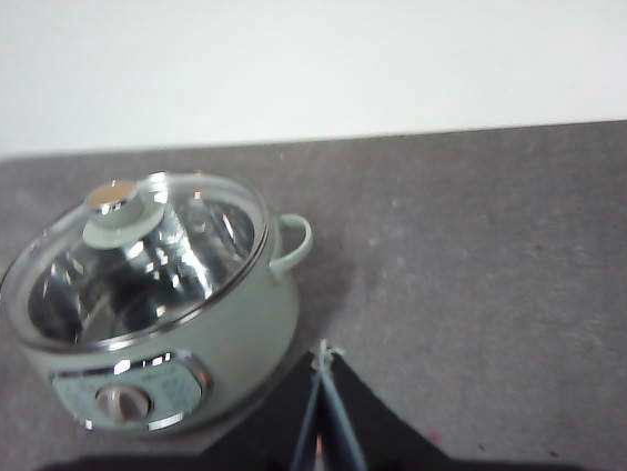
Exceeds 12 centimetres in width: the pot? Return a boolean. True
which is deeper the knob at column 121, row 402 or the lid the lid
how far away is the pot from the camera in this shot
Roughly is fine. Close to 54 centimetres.
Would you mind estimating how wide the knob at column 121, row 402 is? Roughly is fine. Around 4 centimetres across.
